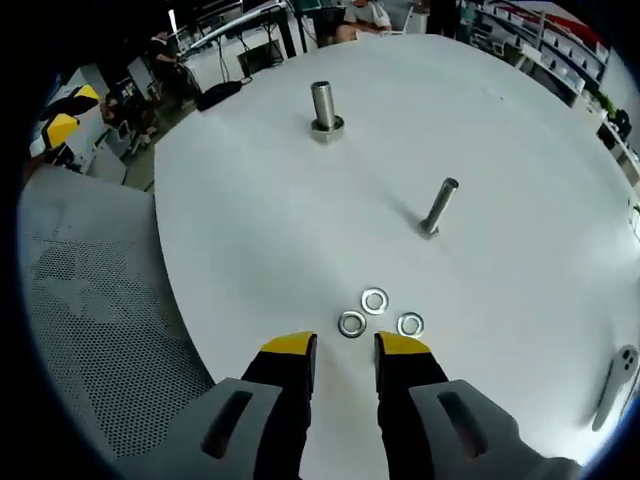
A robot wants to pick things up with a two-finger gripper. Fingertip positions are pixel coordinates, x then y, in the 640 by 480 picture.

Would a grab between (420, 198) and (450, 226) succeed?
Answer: Yes

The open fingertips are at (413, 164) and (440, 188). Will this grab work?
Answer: No

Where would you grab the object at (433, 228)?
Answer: [[416, 202], [457, 217]]

